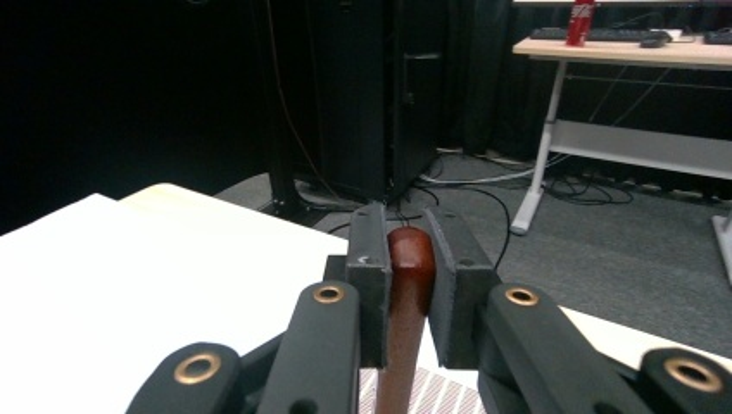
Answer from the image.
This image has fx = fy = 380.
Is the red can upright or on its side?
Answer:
The red can is standing upright.
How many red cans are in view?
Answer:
Just one
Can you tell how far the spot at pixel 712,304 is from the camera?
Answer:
It's roughly 1.25 metres from the lens.
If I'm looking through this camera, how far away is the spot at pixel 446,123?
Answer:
Roughly 2.23 metres from the viewpoint.
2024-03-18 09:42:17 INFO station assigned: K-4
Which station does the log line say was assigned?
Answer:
The log line says station K-4 was assigned.
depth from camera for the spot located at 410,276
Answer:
About 0.09 metres from the camera.
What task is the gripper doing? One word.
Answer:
Grasping
